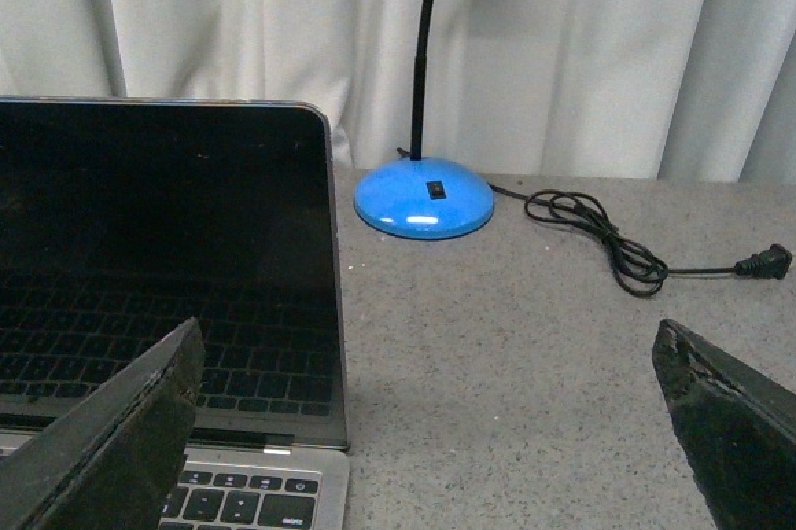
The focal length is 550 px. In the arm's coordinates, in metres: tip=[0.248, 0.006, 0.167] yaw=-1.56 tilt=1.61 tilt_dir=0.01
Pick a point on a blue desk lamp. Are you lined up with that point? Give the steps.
Blue desk lamp: at (424, 195)
Going straight down, the gripper lands: below the picture
Error right in the picture ≈ 0.038 m
Error up in the picture ≈ 0.407 m
Picture right, in the arm's axes = (cos(yaw), sin(yaw)) = (cos(-1.56), sin(-1.56)) = (0.011, -1.000)
Picture up, in the arm's axes = (-sin(yaw), cos(yaw)) = (1.000, 0.011)
Move = error right × picture right + error up × picture up = 0.038 × (0.011, -1.000) + 0.407 × (1.000, 0.011) = (0.407, -0.034) m
Goal = tip + move = (0.248, 0.006) + (0.407, -0.034) = (0.655, -0.028) m
Length of the move = √(0.407² + (-0.034)²) = 0.408 m
Lined up (within 0.02 m)? 0.408 ≥ 0.02, so no
